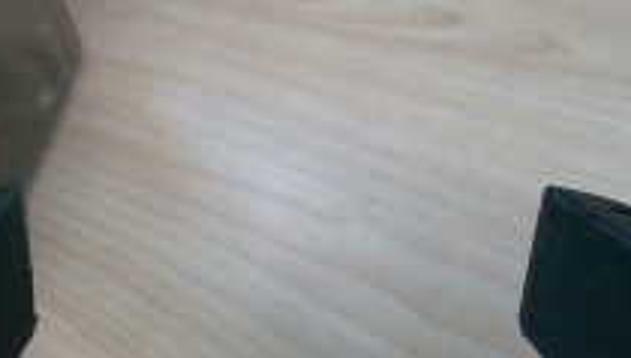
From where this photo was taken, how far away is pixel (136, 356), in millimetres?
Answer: Around 206mm.
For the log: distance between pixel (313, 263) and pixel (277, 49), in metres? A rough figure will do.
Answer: Around 0.09m.
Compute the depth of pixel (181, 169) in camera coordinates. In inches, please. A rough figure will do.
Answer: Around 9in.
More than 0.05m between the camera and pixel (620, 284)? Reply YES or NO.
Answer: YES.
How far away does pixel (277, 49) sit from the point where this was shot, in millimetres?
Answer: Around 262mm.
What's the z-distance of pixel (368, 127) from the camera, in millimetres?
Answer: Around 240mm.
